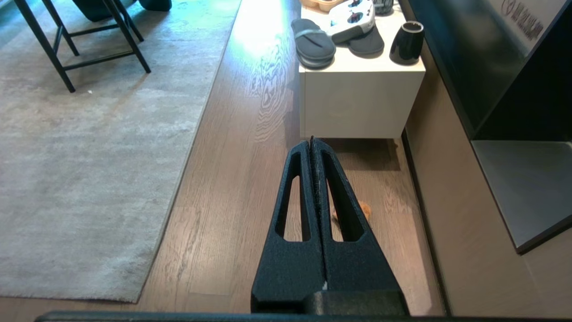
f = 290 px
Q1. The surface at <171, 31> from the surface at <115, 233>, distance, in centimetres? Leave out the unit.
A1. 139.5

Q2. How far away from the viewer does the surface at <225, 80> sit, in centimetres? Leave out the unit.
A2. 152.7

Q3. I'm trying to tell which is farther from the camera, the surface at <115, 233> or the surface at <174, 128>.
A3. surface at <174, 128>

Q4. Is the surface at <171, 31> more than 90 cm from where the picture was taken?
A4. Yes.

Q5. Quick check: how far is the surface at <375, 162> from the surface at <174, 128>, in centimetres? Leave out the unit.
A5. 90.2

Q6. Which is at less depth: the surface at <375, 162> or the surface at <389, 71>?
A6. surface at <389, 71>

